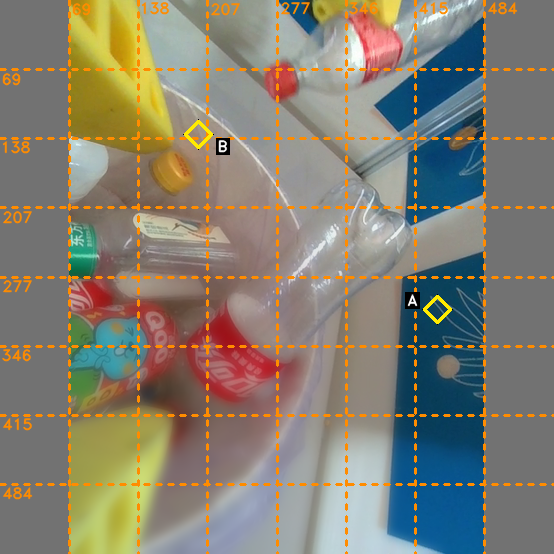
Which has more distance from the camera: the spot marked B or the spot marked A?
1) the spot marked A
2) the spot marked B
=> 1)
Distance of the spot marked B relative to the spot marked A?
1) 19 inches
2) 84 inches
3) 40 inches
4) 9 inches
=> 1)
